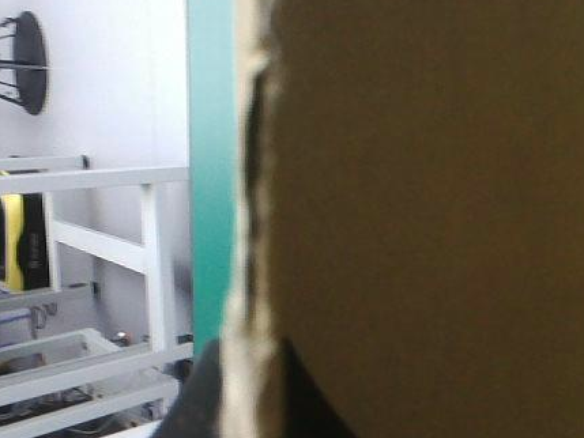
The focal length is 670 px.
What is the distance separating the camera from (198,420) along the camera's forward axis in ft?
0.288

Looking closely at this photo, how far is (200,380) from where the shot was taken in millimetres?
98

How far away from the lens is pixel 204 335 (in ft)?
1.833

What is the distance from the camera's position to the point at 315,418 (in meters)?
0.089
